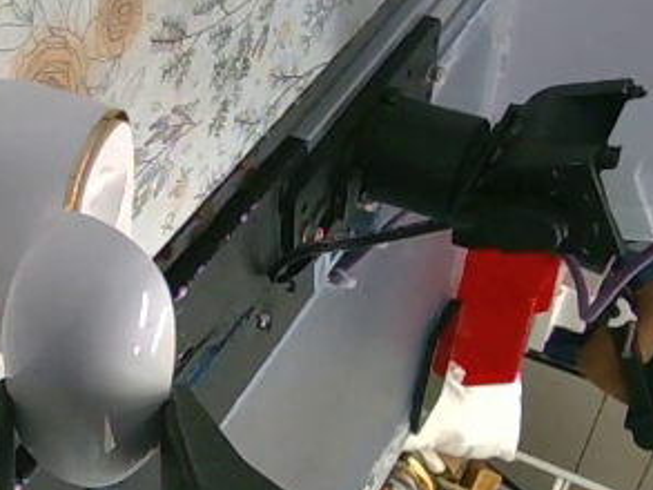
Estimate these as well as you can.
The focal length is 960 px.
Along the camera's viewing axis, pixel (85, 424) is 0.123 m out.
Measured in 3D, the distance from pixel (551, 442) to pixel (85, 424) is 4.281 m.
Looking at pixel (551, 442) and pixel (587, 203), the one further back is pixel (551, 442).
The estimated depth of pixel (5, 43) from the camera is 0.270 m.
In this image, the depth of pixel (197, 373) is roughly 0.477 m.
